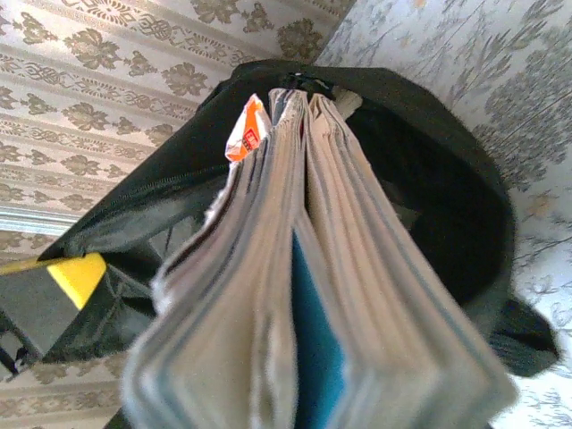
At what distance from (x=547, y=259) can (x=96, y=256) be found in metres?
0.304

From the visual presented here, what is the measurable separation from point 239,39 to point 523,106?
1.348 feet

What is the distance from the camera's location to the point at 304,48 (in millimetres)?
551

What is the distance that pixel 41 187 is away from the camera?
29.47 inches

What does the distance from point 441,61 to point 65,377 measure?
0.862m

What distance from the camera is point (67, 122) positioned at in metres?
0.614

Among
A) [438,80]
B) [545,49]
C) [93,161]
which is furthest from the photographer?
[93,161]

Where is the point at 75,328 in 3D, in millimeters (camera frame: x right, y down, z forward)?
(-145, 78, 236)

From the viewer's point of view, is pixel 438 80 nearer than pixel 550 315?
No

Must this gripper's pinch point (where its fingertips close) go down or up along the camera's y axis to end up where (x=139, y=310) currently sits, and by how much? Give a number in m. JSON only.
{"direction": "down", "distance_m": 0.039}

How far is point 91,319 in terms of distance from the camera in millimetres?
246

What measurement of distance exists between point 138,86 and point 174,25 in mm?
129

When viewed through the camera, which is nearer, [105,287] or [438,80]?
[105,287]

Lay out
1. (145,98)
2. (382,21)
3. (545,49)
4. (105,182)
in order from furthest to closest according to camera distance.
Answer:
1. (105,182)
2. (145,98)
3. (382,21)
4. (545,49)

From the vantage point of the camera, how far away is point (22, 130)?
614mm

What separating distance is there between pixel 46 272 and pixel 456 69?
352 mm

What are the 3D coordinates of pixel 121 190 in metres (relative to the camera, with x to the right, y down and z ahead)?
(-0.111, -0.015, 0.230)

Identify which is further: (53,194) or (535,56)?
(53,194)

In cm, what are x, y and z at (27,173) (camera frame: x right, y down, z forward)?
(-53.6, -8.3, 70.8)

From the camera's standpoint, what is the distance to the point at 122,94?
58.1 centimetres

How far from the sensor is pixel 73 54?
0.510 m

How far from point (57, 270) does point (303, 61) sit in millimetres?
484

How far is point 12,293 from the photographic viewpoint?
0.669ft

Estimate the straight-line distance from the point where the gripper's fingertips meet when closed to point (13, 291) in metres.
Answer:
0.198

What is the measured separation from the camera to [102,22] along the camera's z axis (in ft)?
1.565

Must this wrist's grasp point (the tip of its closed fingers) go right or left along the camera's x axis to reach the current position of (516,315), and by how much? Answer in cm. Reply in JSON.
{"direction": "right", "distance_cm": 14.9}

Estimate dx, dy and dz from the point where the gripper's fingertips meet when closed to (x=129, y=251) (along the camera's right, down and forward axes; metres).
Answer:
(-0.115, -0.009, 0.156)
